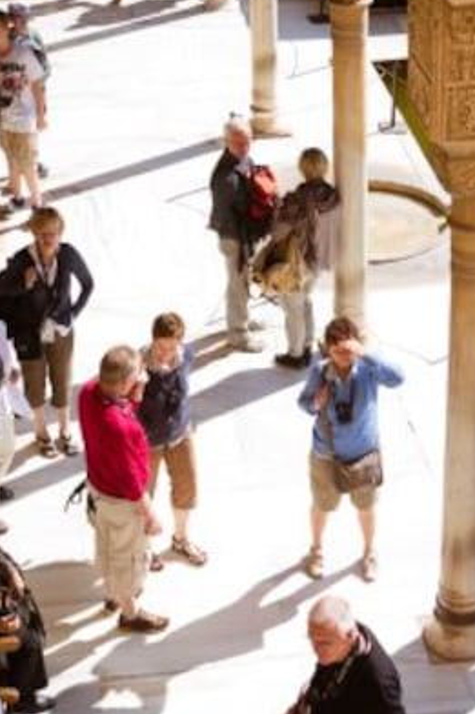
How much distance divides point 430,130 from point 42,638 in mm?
2280

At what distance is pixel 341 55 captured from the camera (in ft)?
26.5

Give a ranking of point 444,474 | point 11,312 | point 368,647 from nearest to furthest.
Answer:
point 368,647 → point 444,474 → point 11,312

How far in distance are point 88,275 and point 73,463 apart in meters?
0.94

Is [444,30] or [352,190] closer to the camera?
[444,30]

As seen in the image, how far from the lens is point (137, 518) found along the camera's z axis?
6.40 m

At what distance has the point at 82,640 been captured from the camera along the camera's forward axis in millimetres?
6668

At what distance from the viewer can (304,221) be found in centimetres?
807

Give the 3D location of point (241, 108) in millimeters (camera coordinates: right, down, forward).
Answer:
(27, -1844, 12229)

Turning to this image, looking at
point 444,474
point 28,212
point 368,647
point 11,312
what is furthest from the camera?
point 28,212

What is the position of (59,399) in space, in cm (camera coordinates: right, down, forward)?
(-84, 20, 780)

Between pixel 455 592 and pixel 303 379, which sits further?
pixel 303 379

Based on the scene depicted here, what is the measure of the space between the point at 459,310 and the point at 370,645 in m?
1.46

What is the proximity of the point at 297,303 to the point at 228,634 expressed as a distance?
2.19 m

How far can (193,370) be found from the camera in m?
8.68

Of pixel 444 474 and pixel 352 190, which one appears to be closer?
pixel 444 474

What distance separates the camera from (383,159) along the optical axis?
1132 centimetres

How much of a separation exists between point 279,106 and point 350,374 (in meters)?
5.79

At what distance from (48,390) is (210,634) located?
230cm

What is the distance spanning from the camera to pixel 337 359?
6.37 metres

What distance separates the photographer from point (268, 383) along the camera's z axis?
849 cm

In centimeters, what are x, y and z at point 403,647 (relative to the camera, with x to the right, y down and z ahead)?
(66, 116, 655)

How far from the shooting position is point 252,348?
8.81 meters
